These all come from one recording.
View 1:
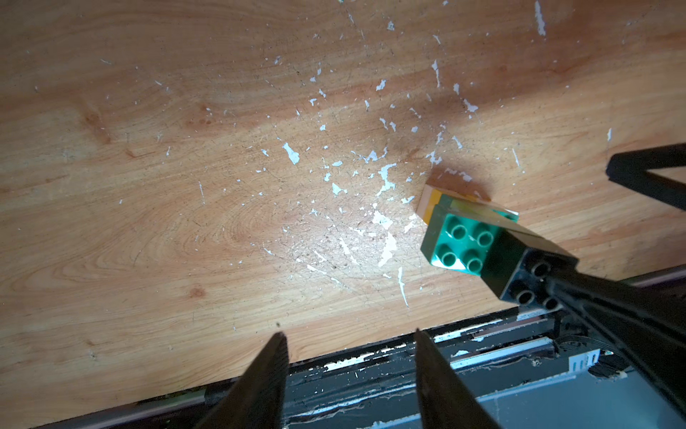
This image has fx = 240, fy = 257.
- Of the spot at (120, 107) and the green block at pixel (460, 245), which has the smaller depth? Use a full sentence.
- The spot at (120, 107) and the green block at pixel (460, 245) differ in depth, and the closer of them is the green block at pixel (460, 245).
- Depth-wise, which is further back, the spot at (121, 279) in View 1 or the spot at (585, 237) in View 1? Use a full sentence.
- Looking at the spot at (121, 279) in View 1 and the spot at (585, 237) in View 1, the one further back is the spot at (585, 237) in View 1.
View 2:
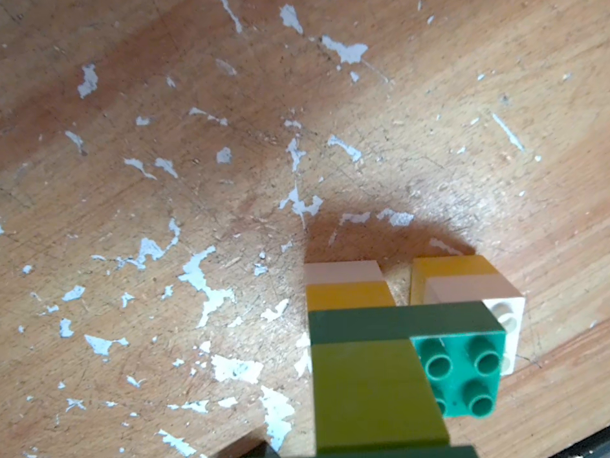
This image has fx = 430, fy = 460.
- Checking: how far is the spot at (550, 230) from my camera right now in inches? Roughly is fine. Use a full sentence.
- Along the camera's viewing axis, the spot at (550, 230) is 7 in out.
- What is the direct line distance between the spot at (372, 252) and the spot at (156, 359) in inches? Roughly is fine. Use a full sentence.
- A straight line from the spot at (372, 252) to the spot at (156, 359) would be 4 in long.
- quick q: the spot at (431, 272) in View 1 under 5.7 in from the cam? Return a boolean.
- false
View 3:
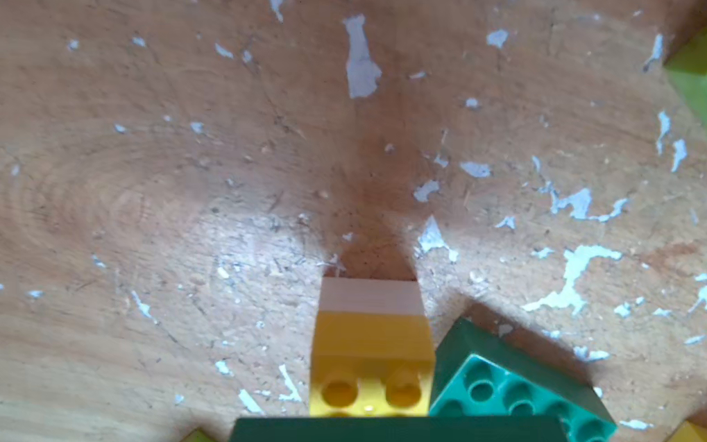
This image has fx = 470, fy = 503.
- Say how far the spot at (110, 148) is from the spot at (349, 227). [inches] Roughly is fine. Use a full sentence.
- Taking depth into account, the spot at (110, 148) and the spot at (349, 227) are 3 in apart.
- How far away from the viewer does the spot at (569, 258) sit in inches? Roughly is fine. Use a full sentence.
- Looking through the camera, the spot at (569, 258) is about 6 in away.
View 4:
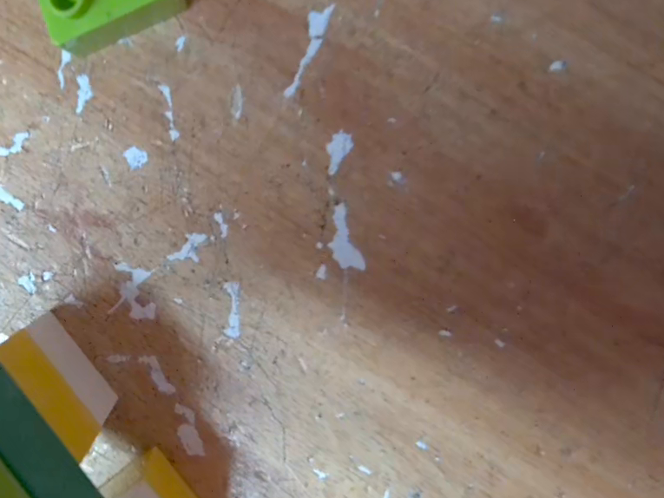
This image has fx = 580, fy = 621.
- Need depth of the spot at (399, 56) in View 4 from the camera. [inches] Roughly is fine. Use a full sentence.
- The spot at (399, 56) in View 4 is at a depth of 6 in.
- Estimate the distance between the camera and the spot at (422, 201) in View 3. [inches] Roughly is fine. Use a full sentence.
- The camera depth at the spot at (422, 201) in View 3 is 6 in.
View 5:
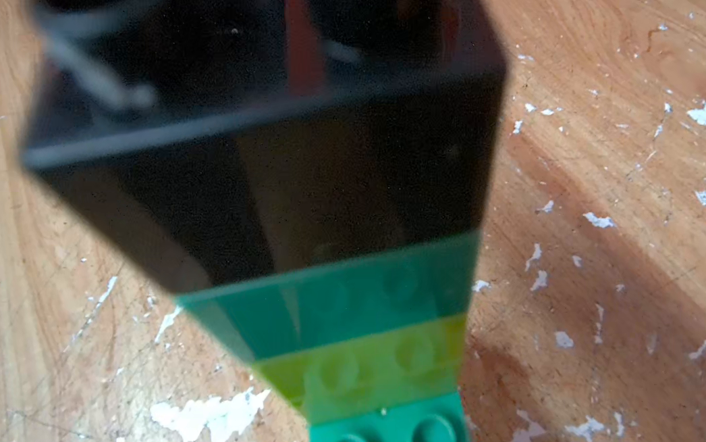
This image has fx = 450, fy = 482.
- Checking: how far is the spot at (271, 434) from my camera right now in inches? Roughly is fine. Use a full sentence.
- The spot at (271, 434) appears at a camera distance of 6 in.
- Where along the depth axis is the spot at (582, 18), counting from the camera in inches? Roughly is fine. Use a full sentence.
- The spot at (582, 18) lies at roughly 9 in from the camera.
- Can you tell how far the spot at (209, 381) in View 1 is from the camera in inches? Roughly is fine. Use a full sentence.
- The distance between the lens and the spot at (209, 381) in View 1 is 12 in.
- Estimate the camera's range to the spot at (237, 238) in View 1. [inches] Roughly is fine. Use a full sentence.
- Seen from the camera, the spot at (237, 238) in View 1 lies at a depth of 10 in.
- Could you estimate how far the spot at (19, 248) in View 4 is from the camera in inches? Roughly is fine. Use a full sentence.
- Relative to the camera, the spot at (19, 248) in View 4 sits at a depth of 6 in.
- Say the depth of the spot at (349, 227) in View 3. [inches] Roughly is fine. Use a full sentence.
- The spot at (349, 227) in View 3 sits 6 in from the camera.
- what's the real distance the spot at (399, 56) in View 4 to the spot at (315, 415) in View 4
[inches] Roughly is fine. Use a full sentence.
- The distance from the spot at (399, 56) in View 4 to the spot at (315, 415) in View 4 is 3 in.
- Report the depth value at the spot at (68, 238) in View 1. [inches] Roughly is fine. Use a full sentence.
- The spot at (68, 238) in View 1 sits 9 in from the camera.
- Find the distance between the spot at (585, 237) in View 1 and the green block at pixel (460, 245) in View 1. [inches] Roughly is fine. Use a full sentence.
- The spot at (585, 237) in View 1 and the green block at pixel (460, 245) in View 1 are 10 in apart.
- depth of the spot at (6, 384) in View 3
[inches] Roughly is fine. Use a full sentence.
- The spot at (6, 384) in View 3 appears at a camera distance of 7 in.
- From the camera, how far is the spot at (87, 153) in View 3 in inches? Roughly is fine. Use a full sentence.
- The camera is separated from the spot at (87, 153) in View 3 by 5 in.
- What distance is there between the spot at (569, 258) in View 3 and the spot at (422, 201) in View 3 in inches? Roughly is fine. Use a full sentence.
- The distance of the spot at (569, 258) in View 3 from the spot at (422, 201) in View 3 is about 2 in.
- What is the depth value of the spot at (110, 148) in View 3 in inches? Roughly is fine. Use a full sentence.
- The camera is separated from the spot at (110, 148) in View 3 by 5 in.
